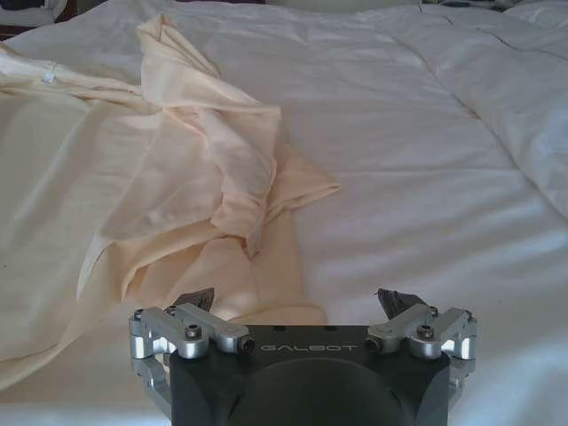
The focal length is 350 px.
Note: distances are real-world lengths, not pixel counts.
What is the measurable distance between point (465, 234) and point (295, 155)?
0.650 feet

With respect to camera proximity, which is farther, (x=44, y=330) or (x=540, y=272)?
(x=540, y=272)

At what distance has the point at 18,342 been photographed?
0.237 metres

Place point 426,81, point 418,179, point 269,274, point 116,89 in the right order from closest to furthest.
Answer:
point 269,274 < point 418,179 < point 116,89 < point 426,81

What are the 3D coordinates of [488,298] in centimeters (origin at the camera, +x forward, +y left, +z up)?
(27.5, -16.7, -6.6)

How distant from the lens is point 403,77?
0.706 metres

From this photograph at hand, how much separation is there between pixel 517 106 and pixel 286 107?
1.117 feet

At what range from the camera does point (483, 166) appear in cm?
43.1

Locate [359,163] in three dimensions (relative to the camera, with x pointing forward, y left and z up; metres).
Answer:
(0.431, -0.099, 0.064)

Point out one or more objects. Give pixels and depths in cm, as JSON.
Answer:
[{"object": "folded sleeve", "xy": [249, 177], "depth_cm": 33.3}]

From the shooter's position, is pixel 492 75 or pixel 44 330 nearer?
pixel 44 330

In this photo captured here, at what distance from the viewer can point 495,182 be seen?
0.406 meters

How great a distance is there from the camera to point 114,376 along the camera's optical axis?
0.730 feet

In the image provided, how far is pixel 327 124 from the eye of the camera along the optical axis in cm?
52.0

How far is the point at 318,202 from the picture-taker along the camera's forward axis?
1.189ft

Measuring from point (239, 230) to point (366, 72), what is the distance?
576 millimetres

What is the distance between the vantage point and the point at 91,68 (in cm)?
65.9

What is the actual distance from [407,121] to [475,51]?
0.369 metres
